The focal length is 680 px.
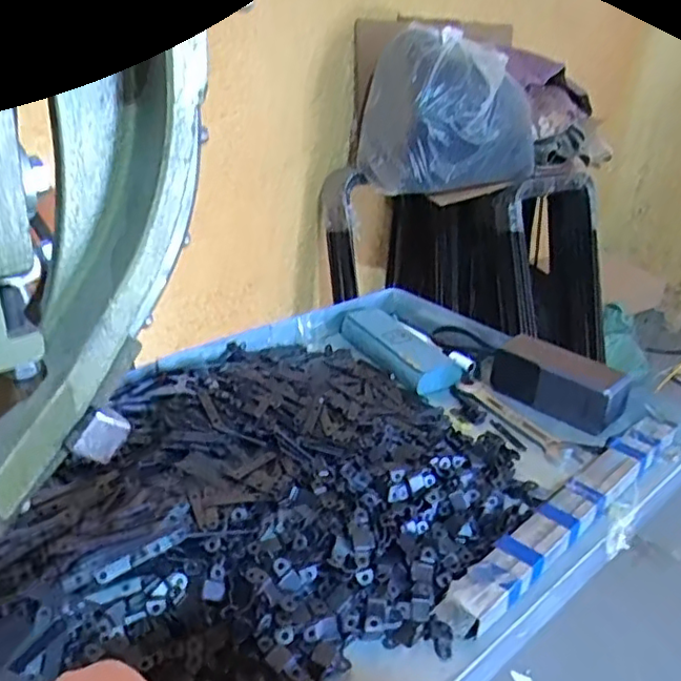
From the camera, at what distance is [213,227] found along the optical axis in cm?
156.9

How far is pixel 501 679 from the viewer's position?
1352mm

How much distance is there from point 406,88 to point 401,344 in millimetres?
853

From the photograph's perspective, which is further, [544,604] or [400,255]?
[400,255]

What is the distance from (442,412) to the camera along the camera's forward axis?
26.29 inches

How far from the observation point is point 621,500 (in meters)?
0.570

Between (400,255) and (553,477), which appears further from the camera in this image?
(400,255)

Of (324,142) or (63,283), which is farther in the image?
(324,142)

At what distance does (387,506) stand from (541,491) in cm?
15.4

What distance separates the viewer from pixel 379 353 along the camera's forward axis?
744 millimetres

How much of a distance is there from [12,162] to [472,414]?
521mm

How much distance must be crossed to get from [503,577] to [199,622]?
0.203 meters

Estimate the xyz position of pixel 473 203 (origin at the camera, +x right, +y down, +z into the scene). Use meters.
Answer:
(0.319, -0.329, 1.622)

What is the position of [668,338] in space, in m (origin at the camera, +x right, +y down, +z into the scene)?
(1.283, -0.006, 2.640)

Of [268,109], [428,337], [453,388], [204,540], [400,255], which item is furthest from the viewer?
[400,255]

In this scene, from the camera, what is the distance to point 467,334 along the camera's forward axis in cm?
80.3

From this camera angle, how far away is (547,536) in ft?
1.647

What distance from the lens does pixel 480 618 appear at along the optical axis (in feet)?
1.437

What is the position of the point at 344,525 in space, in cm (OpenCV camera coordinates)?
(0.3, 13.1, 47.6)

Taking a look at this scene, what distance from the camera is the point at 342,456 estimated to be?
1.796 ft

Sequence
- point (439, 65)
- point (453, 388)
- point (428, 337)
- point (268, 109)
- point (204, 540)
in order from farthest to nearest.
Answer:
1. point (268, 109)
2. point (439, 65)
3. point (428, 337)
4. point (453, 388)
5. point (204, 540)

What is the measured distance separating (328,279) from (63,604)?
138.0 cm

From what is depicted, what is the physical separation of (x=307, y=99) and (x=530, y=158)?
0.527m
